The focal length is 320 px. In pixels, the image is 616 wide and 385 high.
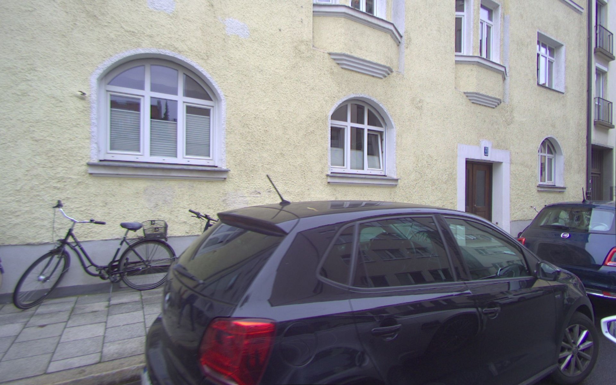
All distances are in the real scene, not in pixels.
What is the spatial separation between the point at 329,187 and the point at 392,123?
2.24m

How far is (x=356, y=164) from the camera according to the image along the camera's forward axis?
6980mm

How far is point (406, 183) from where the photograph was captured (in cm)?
733

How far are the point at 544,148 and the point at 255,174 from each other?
437 inches

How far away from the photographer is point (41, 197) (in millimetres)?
3994

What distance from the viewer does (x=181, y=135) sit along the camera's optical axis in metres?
5.07

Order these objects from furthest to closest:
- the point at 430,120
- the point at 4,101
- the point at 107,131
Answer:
the point at 430,120
the point at 107,131
the point at 4,101

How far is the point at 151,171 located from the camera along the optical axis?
15.1 feet

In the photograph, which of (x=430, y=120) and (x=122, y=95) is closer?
(x=122, y=95)

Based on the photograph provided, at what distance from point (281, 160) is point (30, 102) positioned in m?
3.48

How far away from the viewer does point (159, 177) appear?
4.71 metres

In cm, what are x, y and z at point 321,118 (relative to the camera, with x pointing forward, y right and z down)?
(617, 22, -144)

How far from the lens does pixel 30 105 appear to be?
3954 millimetres

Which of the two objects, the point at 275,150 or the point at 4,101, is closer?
the point at 4,101

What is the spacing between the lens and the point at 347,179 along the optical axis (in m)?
6.39

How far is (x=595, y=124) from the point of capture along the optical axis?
41.9ft

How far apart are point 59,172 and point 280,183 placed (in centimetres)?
318

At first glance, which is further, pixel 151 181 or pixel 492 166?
pixel 492 166

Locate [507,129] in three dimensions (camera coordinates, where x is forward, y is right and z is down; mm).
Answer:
(9502, 5926, -1892)

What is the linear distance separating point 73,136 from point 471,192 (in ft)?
30.5

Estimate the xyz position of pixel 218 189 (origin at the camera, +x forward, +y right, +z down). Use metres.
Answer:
(5.16, -1.50, -0.09)

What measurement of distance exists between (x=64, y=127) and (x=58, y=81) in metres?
0.57

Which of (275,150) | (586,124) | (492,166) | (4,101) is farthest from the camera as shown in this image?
(586,124)
